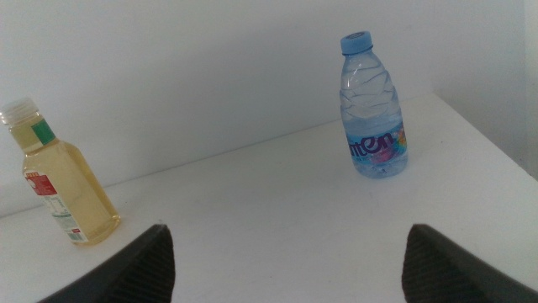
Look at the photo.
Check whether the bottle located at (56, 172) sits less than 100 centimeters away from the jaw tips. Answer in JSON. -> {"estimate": true}
